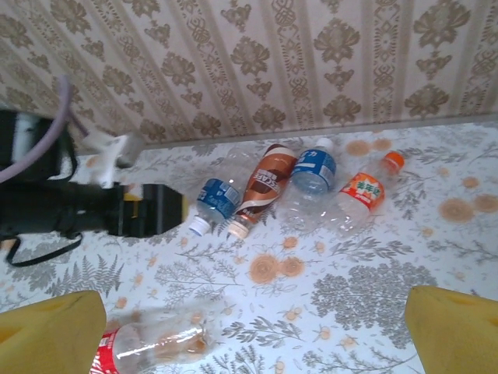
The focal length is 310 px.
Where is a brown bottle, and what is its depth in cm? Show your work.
Position in the image: (270, 175)
Edge pixels: (239, 238), (285, 146)
Span in the image = sqrt((285 - 239)^2 + (238 - 146)^2) = 103 px
True span: about 16.4 cm
Distance from the camera = focal length * true span / span in the image = 310 * 16.4 / 103 = 49.4 cm
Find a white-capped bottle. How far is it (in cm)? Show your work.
Position in the image: (220, 196)
Edge pixels: (206, 183), (238, 204)
Span in the image = sqrt((238 - 206)^2 + (204 - 183)^2) = 38 px
True span: about 6.4 cm
Distance from the camera = focal length * true span / span in the image = 310 * 6.4 / 38 = 52.2 cm
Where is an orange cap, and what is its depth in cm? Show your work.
Position in the image: (393, 156)
Edge pixels: (388, 153), (403, 164)
Span in the image = sqrt((403 - 388)^2 + (164 - 153)^2) = 19 px
True span: about 2.7 cm
Distance from the camera = focal length * true span / span in the image = 310 * 2.7 / 19 = 44.1 cm
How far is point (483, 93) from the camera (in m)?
0.495
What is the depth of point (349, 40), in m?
0.463
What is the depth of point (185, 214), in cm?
39.1
